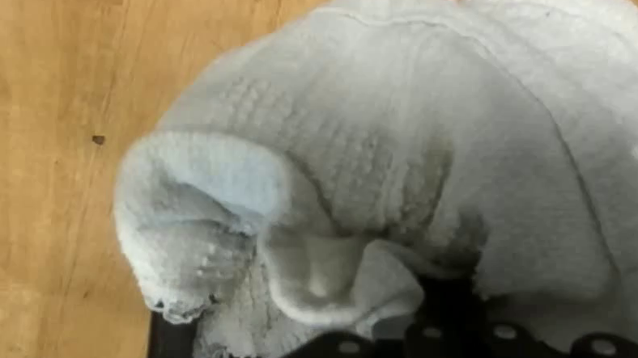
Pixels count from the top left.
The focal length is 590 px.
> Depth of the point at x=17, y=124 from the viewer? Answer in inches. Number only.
11.8
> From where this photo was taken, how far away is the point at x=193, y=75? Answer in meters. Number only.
0.296
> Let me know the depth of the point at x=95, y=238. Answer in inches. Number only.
11.7
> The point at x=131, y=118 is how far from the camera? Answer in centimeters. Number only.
29.7
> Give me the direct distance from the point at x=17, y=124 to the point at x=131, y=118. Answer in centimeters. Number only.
5.7
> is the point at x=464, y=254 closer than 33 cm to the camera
yes
